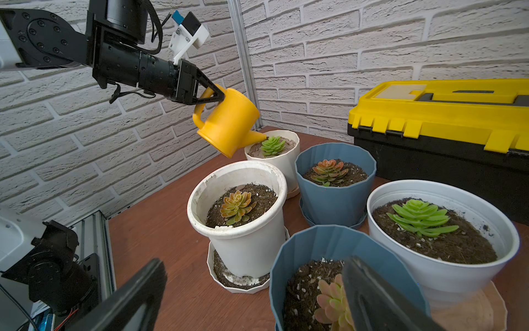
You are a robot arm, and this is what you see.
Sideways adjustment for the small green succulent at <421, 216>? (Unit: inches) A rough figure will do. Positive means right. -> 8
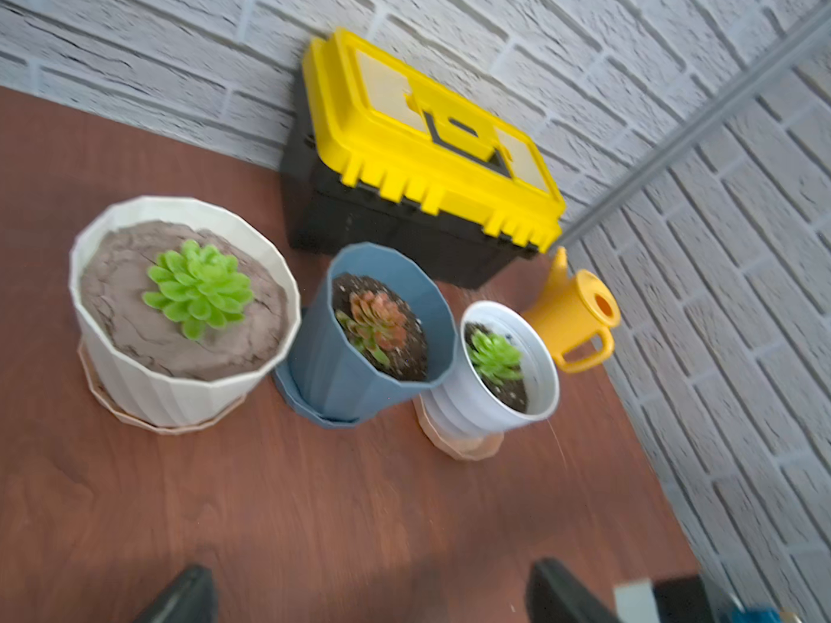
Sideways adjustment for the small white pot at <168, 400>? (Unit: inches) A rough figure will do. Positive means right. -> -5
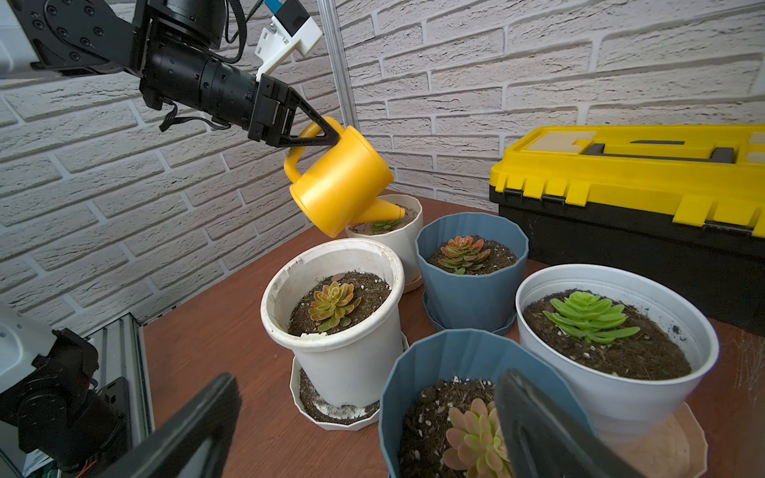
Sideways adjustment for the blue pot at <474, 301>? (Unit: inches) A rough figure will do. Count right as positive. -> 5
